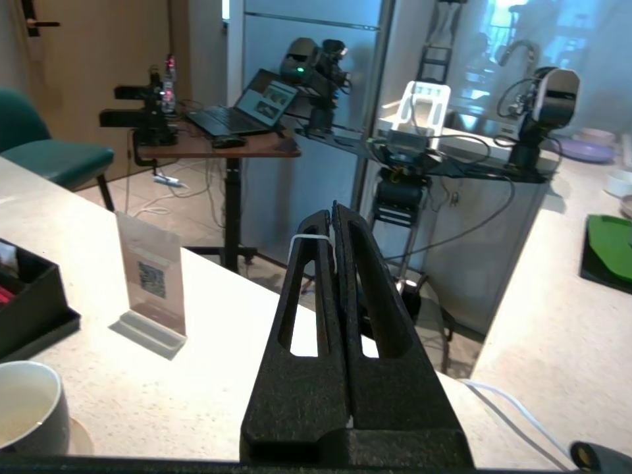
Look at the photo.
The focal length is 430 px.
When the point at (x=62, y=220) and the point at (x=490, y=195) are compared by distance to the camera, the closer is the point at (x=62, y=220).
When the point at (x=579, y=341) and the point at (x=626, y=91) are compared by distance to the camera, the closer is the point at (x=579, y=341).
When the point at (x=255, y=26) and the point at (x=207, y=90) are compared by distance to the camera, the closer is the point at (x=255, y=26).
The point at (x=16, y=140) appears at a camera distance of 1.7 m.
The distance of the point at (x=207, y=90) from the point at (x=16, y=140) is about 2.0 m.
The straight-line distance between the point at (x=62, y=220) and the point at (x=490, y=195) is 1.2 m.
From the point at (x=626, y=91) to the point at (x=255, y=26) it is 1.5 m.
